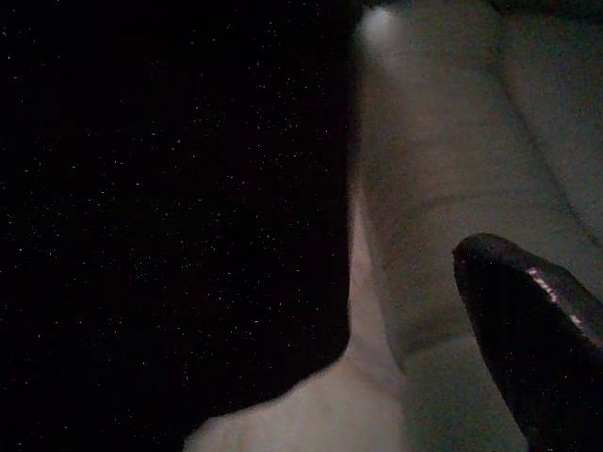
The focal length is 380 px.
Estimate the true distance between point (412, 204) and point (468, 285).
approx. 35.4 cm
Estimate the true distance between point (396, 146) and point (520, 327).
approx. 41.9 cm
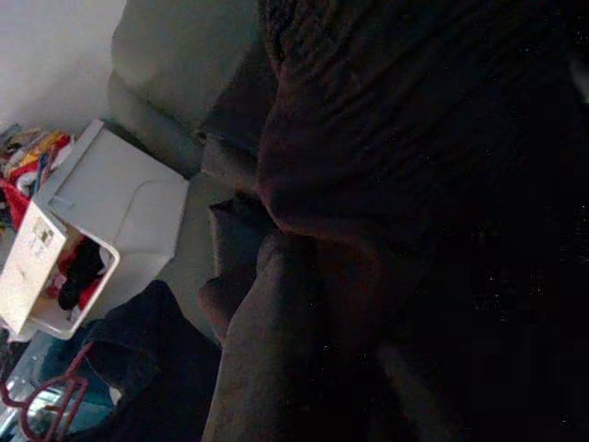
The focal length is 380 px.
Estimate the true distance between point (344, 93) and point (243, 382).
approx. 5.7 cm
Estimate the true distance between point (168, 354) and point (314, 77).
approx. 46.1 cm
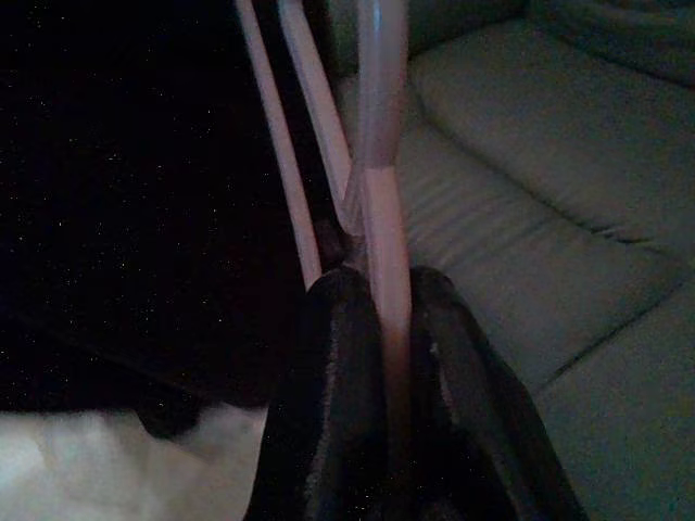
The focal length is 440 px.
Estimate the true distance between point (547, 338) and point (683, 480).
approx. 13.2 cm
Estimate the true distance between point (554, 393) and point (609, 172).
approx. 27.2 cm
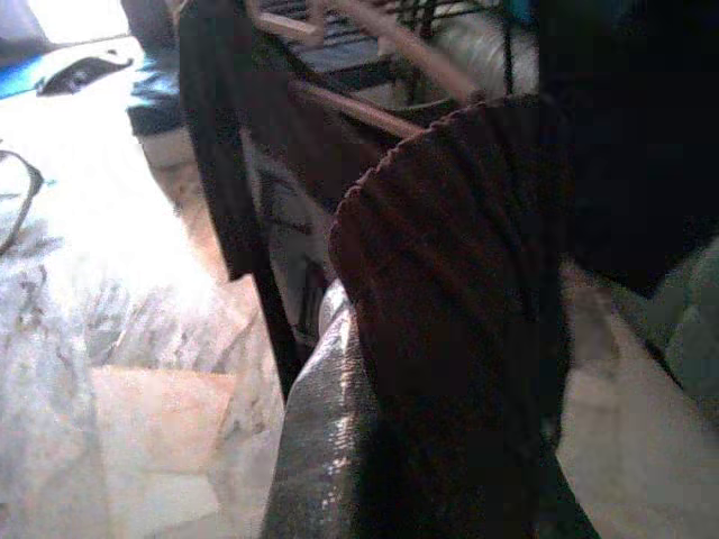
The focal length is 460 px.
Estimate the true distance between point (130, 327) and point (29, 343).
approx. 21.0 cm
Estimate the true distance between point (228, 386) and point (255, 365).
approx. 6.3 cm
